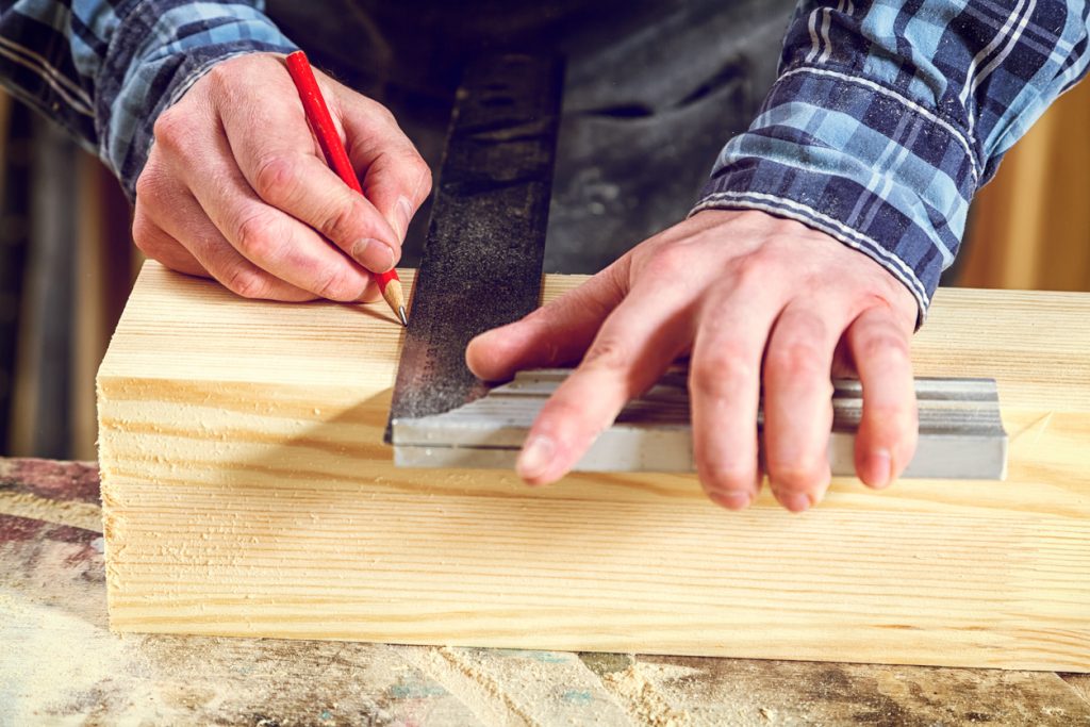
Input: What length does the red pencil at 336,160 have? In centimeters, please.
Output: 10.5 centimetres
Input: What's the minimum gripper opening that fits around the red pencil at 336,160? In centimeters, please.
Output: 0.7 centimetres
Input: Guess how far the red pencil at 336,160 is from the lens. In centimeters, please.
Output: 57.3 centimetres
